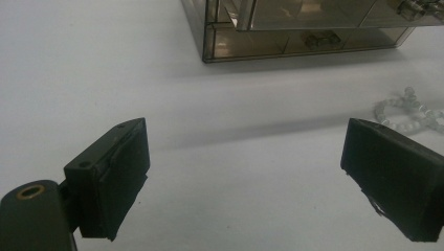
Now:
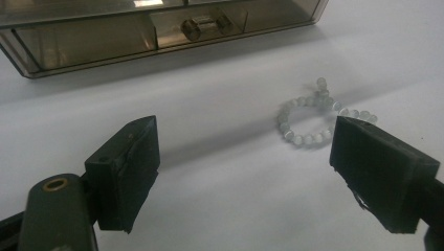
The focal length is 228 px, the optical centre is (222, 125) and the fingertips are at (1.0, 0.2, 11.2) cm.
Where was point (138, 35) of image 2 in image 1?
[275, 41]
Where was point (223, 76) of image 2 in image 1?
[330, 78]
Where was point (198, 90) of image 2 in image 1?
[314, 85]
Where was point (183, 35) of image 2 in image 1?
[305, 45]
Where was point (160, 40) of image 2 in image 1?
[287, 47]
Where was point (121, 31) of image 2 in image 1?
[268, 38]
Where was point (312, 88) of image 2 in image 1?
[398, 95]
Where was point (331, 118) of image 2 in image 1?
[414, 117]
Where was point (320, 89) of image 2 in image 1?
[408, 95]
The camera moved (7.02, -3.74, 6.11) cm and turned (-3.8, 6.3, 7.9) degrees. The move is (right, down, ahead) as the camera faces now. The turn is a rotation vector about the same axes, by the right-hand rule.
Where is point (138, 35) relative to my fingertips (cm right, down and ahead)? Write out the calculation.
In image 1: (275, 41)
Lens distortion: small
With the camera's turn undone = (275, 41) rotated by (3.8, -6.3, -7.9) degrees = (237, 20)
Disparity in x = 237 - 138 = 99 px
Pixels from centre = 237 - 222 = 15 px
Depth = (focal length * move right - pixels from centre * move ahead) / disparity = (228 * 7.02 - 15 * 6.11) / 99 = (1600.56 - 91.65) / 99 = 1508.91 / 99 = 15.2 cm
Right of the camera = (x - centre x) * depth / focal length = (138 - 222) * 15.2 / 228 = -5.6 cm
Down from the camera = (y - centre y) * depth / focal length = (35 - 125) * 15.2 / 228 = -6.0 cm
From the fingertips = (right, down, depth) - fingertips = (-5.6, -6.0, 15.2) - (1.0, 0.2, 11.2) = (-6.6, -6.2, 4.0) cm
Is that point where the fingertips would close? no
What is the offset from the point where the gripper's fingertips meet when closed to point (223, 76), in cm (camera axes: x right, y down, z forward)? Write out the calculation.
In image 1: (330, 78)
Lens distortion: small
With the camera's turn undone = (330, 78) rotated by (3.8, -6.3, -7.9) degrees = (294, 52)
Disparity in x = 294 - 223 = 71 px
Pixels from centre = 294 - 222 = 72 px
Depth = (focal length * move right - pixels from centre * move ahead) / disparity = (228 * 7.02 - 72 * 6.11) / 71 = (1600.56 - 439.92) / 71 = 1160.64 / 71 = 16.3 cm
Right of the camera = (x - centre x) * depth / focal length = (223 - 222) * 16.3 / 228 = 0.1 cm
Down from the camera = (y - centre y) * depth / focal length = (76 - 125) * 16.3 / 228 = -3.5 cm
From the fingertips = (right, down, depth) - fingertips = (0.1, -3.5, 16.3) - (1.0, 0.2, 11.2) = (-0.9, -3.7, 5.1) cm
Is that point where the fingertips would close? no
